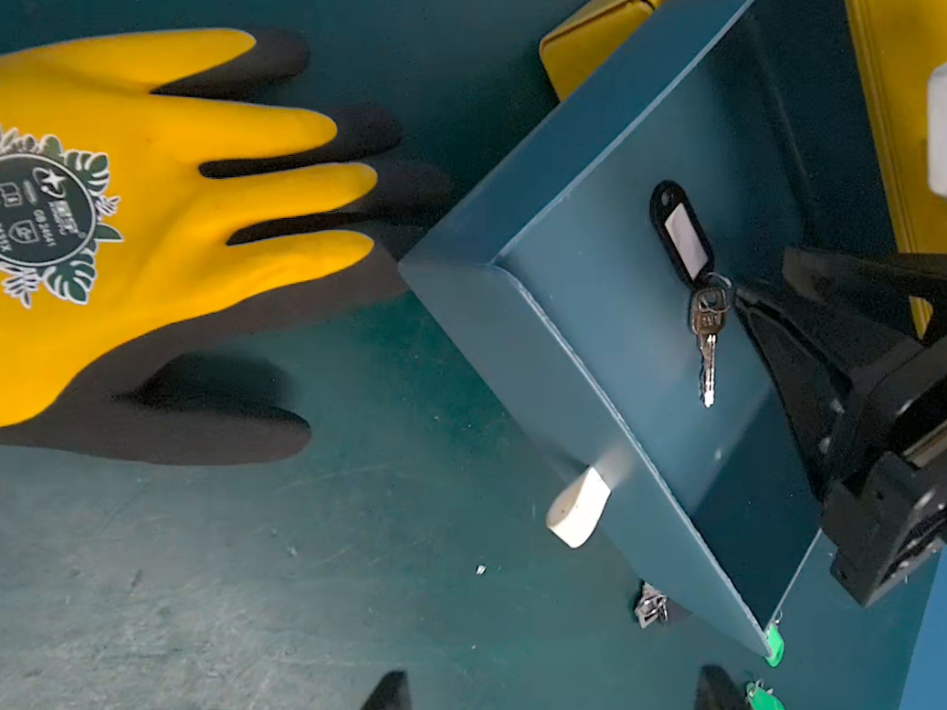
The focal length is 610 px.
1. Based on this wrist cam shot, is the silver key at column 709, row 308 left of where the TCP is now? Return a boolean.
False
2. Estimate how much forward motion is left before the fingertips draw level with the silver key at column 709, row 308. (Unit: cm) Digits only.
16.9
